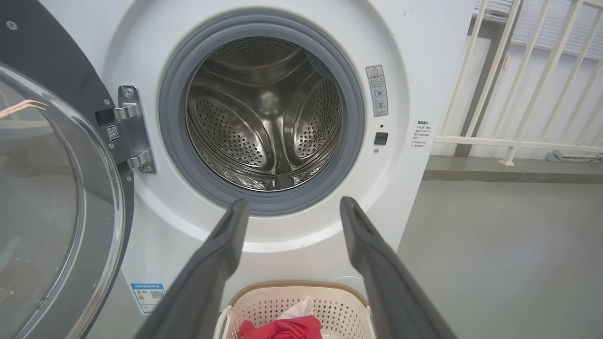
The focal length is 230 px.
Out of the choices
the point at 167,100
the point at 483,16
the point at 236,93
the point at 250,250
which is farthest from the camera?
the point at 483,16

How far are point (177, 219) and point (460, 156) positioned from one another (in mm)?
1830

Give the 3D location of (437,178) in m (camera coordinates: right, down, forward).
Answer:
(0.852, 0.084, 1.420)

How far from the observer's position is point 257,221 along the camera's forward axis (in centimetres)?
45.3

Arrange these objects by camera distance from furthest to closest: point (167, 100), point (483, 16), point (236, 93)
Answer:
point (483, 16) > point (236, 93) > point (167, 100)

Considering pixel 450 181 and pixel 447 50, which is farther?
pixel 450 181

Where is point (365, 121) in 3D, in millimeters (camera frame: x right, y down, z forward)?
(110, -73, 388)

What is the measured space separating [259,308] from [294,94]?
56.7 centimetres

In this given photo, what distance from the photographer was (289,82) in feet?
2.24

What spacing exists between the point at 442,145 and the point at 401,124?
144.0 cm

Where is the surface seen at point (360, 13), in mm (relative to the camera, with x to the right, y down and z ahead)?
(82, -209, 311)

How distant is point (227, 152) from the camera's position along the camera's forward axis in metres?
0.74

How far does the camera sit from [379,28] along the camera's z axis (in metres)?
0.32

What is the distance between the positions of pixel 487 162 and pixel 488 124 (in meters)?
0.26

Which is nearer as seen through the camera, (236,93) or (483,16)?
(236,93)

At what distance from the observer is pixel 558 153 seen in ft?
5.15

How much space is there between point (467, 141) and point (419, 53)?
147.3 cm

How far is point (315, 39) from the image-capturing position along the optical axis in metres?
0.32

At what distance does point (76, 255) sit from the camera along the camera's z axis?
9.45 inches

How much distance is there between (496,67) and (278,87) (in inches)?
54.19

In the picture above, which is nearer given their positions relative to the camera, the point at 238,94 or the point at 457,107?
the point at 238,94

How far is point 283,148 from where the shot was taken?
0.77 metres

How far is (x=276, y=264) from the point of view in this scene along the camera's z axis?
1.580 feet
